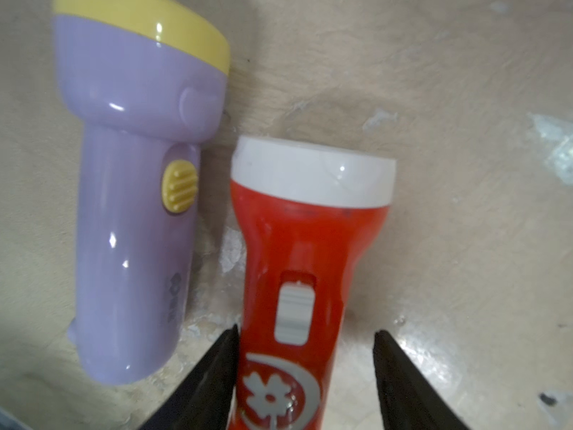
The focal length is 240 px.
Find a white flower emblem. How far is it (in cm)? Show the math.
Position in the image: (270, 404)
Endpoints: (249, 376), (286, 413)
Size in pixels = √((286 − 249)² + (413 − 376)²) = 52 px
Physical size ≈ 1.4 cm
Depth = focal length × physical size ÷ size in pixels = 240 × 1.4 ÷ 52 = 6.5 cm
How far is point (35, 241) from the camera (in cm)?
12.2
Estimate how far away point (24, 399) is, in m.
0.138
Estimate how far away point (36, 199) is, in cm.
11.9
